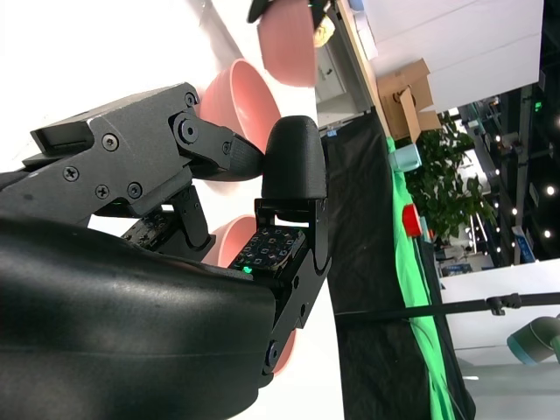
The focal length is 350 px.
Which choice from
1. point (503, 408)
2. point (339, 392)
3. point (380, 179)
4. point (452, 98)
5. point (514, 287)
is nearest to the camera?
point (339, 392)

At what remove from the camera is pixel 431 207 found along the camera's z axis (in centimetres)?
331.0

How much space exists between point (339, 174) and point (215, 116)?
79.1 cm

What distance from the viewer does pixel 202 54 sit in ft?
1.35

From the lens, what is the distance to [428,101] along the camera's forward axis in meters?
2.27

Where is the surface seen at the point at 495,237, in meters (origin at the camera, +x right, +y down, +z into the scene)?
(2.698, 0.319, 4.330)

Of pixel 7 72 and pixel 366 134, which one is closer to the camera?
pixel 7 72

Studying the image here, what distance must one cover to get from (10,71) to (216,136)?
0.557ft

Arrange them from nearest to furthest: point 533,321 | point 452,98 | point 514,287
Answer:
1. point 533,321
2. point 514,287
3. point 452,98

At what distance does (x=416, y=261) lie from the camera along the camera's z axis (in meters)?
1.05

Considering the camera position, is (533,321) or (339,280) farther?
(533,321)

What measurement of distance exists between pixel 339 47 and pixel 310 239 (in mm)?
1978

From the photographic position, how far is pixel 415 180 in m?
3.44

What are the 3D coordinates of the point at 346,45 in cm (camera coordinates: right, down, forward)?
(34.5, -89.7, 183.9)

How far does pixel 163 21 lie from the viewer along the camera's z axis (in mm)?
353

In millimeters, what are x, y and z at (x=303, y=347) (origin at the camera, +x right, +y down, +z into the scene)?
(27, 176, 449)

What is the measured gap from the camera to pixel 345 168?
1097mm

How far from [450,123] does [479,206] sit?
3.117 feet

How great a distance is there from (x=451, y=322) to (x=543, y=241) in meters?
3.43

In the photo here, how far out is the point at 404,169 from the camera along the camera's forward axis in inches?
41.33

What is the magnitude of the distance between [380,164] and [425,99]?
1.48 meters

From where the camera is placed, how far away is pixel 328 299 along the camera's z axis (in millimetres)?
598

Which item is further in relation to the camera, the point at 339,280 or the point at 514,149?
the point at 514,149
